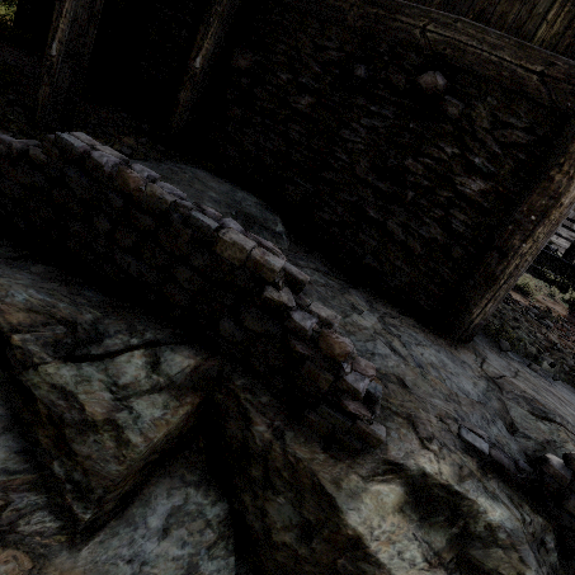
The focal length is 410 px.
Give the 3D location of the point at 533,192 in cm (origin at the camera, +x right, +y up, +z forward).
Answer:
(251, 97, 441)

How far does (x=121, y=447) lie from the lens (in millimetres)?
2008

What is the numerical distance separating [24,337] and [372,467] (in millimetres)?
2258

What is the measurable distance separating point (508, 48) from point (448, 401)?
3640mm

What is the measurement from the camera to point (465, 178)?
15.6 ft

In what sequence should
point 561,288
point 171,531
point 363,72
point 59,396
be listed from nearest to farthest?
point 59,396 → point 171,531 → point 363,72 → point 561,288

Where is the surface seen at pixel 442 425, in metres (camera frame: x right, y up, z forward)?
(1.21, -1.10, 3.29)

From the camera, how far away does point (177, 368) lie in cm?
248

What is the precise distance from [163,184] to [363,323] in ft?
8.18

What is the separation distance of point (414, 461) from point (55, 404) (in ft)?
7.60

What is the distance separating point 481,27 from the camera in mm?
4493

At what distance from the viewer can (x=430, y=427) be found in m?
3.18

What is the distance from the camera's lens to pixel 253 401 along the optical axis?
2.74 m

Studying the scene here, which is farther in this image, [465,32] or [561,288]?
[561,288]

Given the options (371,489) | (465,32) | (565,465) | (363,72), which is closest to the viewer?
(371,489)

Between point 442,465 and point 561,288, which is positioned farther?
point 561,288

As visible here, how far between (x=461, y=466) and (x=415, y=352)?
4.27 ft

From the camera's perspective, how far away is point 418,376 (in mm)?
3884

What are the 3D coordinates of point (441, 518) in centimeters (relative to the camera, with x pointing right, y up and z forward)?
(103, -157, 282)

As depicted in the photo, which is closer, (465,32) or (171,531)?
(171,531)

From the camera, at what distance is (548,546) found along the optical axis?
3027mm

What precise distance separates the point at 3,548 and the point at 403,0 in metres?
6.03

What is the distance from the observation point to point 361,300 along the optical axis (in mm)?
4712
